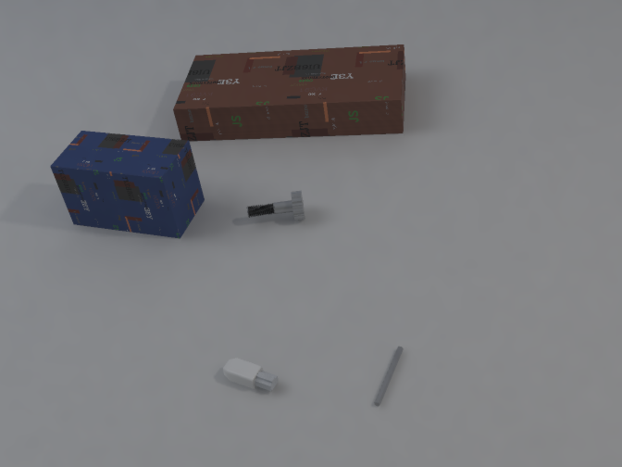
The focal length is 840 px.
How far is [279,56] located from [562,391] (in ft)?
1.76

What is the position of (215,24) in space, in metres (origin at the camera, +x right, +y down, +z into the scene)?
(-0.135, -0.293, 1.179)

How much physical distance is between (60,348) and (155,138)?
0.747 ft

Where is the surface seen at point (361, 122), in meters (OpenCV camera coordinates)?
(0.056, -0.122, 0.921)

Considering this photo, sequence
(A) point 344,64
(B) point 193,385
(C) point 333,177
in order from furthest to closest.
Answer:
(A) point 344,64
(C) point 333,177
(B) point 193,385

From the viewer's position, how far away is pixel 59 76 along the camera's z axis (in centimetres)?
111.9

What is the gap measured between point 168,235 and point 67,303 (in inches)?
4.67

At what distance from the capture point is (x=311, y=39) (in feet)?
3.65

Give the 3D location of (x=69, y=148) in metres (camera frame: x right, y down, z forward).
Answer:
(-0.241, -0.085, 0.841)

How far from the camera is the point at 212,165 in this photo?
3.029 feet

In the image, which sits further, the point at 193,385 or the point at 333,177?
the point at 333,177

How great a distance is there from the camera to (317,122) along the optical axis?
92.7 cm

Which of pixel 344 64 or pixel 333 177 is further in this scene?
pixel 344 64

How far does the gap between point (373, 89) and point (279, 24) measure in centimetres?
29.4

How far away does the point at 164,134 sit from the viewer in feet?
3.22

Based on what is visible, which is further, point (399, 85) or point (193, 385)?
point (399, 85)

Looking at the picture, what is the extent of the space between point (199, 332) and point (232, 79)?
35.3 centimetres

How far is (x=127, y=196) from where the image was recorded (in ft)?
2.68

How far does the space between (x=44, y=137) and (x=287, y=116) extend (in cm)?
30.5

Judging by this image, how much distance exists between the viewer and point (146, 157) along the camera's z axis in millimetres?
812

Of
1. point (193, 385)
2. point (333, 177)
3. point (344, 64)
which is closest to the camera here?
point (193, 385)

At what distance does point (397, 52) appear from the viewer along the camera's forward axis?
97.1 cm

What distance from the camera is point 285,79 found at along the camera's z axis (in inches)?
37.62
